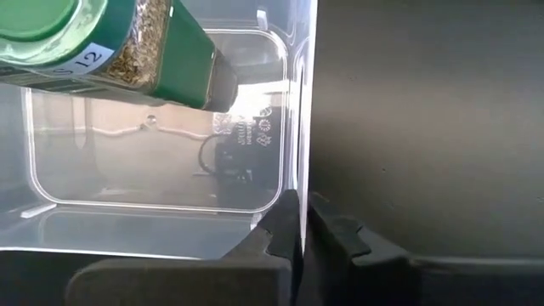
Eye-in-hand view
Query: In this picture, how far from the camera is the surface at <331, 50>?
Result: ~7.0 in
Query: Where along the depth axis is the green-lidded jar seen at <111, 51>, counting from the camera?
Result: ~3.0 in
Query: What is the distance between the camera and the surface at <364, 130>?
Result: ~7.1 in
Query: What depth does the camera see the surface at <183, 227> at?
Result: ~7.1 in
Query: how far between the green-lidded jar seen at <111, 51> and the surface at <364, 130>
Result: ~5.8 in
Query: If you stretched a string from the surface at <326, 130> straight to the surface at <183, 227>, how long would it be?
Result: ~4.5 in
